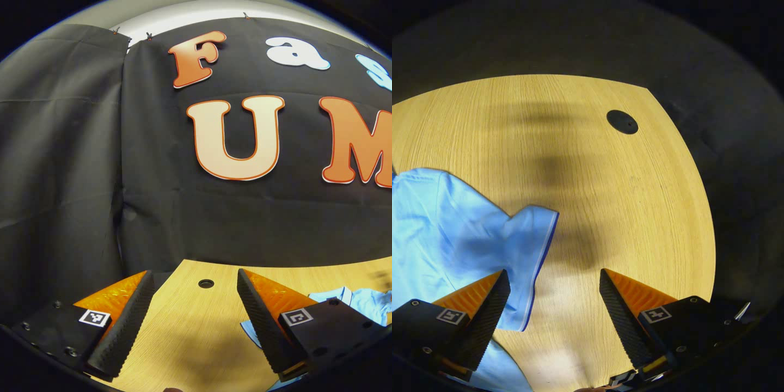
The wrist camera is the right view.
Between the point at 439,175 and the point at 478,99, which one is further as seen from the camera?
the point at 478,99

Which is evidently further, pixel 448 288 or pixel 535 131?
pixel 535 131

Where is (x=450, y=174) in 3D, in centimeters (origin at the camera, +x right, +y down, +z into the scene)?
(-14.5, -2.8, 14.4)

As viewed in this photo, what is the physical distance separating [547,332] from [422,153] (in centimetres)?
28.1

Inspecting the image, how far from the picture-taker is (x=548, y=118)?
7.85 inches

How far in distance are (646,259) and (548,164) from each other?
16.1 cm

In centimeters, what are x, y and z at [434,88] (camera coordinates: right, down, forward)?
(-25.5, -23.2, 16.0)

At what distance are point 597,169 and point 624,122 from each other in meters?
0.107

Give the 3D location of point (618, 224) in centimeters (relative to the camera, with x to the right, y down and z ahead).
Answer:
(3.3, 3.4, 18.1)

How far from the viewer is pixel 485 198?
15.0cm

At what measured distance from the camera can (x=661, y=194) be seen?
0.212 m

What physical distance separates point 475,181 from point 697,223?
0.292 m

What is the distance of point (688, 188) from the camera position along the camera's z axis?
233mm

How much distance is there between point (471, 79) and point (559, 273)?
1.198 feet

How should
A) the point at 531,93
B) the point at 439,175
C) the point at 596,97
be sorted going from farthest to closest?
1. the point at 596,97
2. the point at 531,93
3. the point at 439,175

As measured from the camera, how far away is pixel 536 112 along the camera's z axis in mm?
198

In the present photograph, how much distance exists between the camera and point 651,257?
0.183m

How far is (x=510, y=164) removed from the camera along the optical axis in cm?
16.7

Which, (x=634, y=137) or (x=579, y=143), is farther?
(x=634, y=137)

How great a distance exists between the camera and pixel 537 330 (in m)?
0.127

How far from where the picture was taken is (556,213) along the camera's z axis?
167 mm

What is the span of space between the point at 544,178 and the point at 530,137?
2.42 inches

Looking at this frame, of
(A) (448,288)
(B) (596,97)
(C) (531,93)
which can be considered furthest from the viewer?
(B) (596,97)
